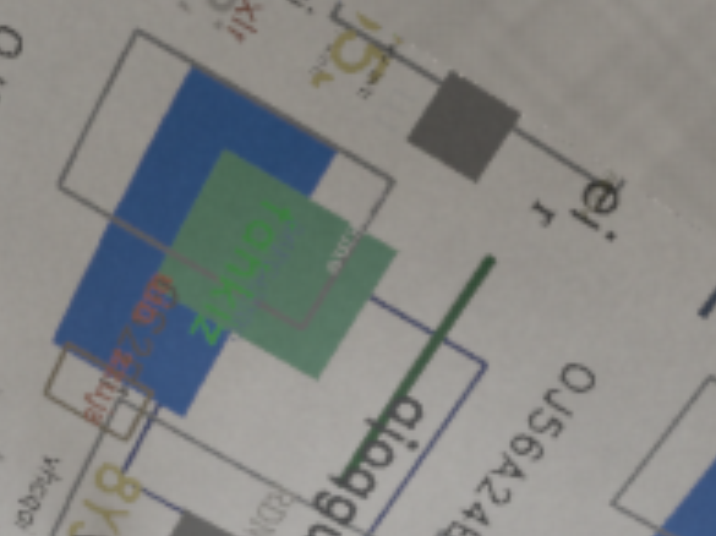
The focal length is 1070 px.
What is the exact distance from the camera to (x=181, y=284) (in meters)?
0.11

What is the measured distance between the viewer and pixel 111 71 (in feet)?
0.34

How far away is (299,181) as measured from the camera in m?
0.11

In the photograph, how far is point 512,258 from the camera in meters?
0.11
